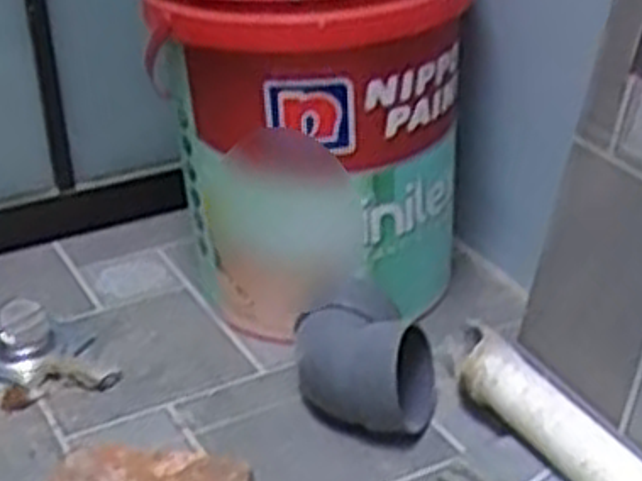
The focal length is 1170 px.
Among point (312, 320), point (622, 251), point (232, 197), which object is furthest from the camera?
point (232, 197)

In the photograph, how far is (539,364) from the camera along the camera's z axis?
1.03m

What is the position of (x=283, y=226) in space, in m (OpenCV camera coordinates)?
(-0.037, -0.014, 1.152)

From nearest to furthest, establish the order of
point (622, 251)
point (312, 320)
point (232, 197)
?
point (622, 251) < point (312, 320) < point (232, 197)

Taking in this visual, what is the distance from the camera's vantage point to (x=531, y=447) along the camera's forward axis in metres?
0.96

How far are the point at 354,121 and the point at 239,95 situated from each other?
0.359ft

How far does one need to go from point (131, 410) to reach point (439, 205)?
367 mm

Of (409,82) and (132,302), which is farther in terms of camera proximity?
(132,302)

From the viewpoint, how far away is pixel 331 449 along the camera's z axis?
40.80 inches

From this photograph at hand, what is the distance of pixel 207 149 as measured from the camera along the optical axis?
3.821 feet

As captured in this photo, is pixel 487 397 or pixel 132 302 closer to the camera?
pixel 487 397

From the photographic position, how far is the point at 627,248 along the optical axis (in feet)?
3.07

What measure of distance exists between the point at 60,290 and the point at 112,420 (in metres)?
0.28

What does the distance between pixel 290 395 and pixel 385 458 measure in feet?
0.40

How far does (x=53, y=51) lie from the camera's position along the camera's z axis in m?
1.41

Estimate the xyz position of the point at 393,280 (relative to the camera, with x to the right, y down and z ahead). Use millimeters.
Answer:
(74, 40, 1188)

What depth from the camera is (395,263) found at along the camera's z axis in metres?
1.17

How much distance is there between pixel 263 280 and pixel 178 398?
145 millimetres

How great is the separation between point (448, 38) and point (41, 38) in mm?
534

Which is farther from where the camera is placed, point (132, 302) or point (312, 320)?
point (132, 302)

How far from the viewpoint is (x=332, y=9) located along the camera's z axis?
1.04m

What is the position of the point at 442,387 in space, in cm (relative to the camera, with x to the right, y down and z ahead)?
(11.3, 13.6, 108.6)

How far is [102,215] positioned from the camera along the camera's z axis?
4.655 ft
